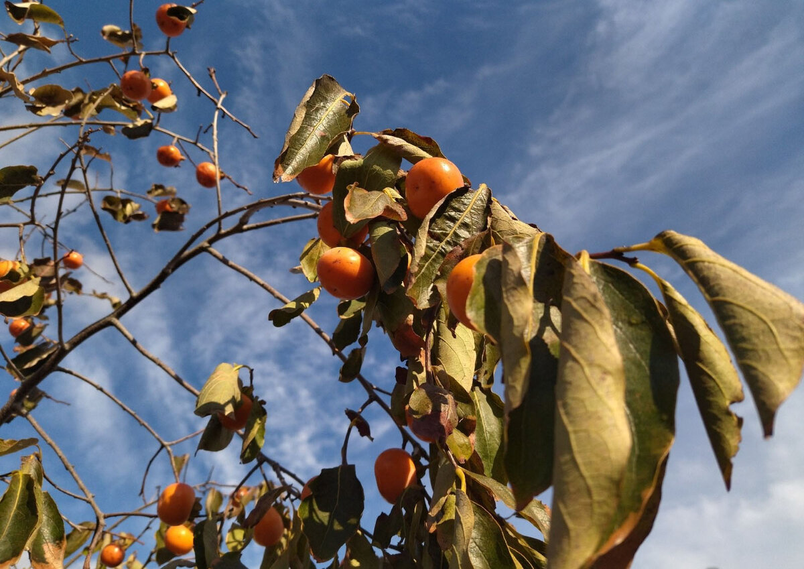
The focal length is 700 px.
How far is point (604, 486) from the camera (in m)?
0.363
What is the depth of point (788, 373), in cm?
39.9
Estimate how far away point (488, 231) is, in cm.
59.2
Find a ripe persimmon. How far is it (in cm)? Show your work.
Position in the image: (461, 287)
Edges: (457, 321), (465, 257)
Size in the image = √((465 − 457)² + (321 − 257)²) = 64 px
True size ≈ 4.8 cm
Depth = focal length × true size / size in the image = 700 × 4.8 / 64 = 52.5 cm
